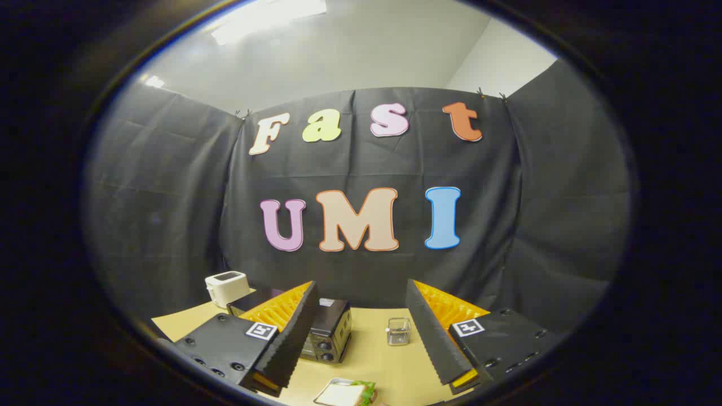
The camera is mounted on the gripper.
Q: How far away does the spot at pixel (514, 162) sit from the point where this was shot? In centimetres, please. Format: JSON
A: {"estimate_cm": 66.8}
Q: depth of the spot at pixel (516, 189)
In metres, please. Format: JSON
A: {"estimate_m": 0.667}
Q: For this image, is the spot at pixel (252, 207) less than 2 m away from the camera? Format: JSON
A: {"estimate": true}
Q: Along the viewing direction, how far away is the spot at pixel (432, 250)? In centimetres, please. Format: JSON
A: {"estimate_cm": 74.3}
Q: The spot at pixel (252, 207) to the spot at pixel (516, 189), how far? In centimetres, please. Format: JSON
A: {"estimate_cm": 138.8}
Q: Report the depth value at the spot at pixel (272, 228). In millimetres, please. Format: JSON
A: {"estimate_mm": 875}
